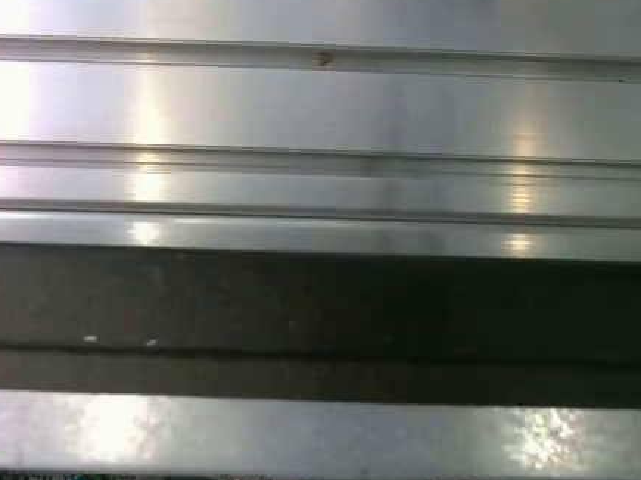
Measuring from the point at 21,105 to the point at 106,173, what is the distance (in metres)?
0.04

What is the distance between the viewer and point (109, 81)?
221mm

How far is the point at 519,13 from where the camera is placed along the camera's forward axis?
22.4 centimetres

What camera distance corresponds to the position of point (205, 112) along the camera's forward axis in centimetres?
22.3

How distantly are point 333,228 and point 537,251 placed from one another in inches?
3.16

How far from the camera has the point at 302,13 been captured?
22.2cm

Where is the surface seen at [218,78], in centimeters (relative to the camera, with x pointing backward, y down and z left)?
(-22.3, -6.2, 3.9)

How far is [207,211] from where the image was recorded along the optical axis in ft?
0.74

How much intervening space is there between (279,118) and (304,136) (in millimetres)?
12

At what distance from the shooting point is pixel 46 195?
0.727 feet

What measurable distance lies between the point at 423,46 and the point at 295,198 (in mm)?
76

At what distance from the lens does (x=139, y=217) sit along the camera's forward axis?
224 mm

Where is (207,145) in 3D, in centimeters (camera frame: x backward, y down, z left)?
(-22.3, -3.6, 4.3)

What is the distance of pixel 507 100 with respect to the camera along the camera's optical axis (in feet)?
0.74

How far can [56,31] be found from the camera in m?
0.22

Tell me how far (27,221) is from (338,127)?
0.409 ft

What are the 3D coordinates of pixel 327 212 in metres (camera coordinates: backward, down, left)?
(-0.228, -0.011, -0.003)

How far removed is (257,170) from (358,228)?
0.05m
